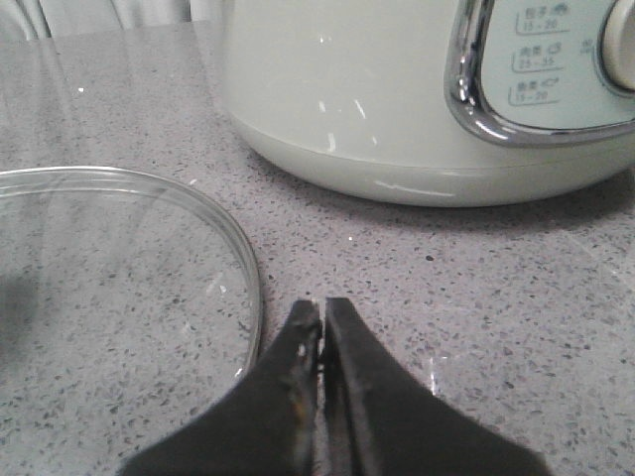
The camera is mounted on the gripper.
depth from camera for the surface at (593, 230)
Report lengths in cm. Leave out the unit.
22.0
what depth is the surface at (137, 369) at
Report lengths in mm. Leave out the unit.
170
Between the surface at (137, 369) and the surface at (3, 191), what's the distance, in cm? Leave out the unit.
17.0
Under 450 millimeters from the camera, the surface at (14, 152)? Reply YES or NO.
YES
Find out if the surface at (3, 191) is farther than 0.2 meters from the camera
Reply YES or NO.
YES
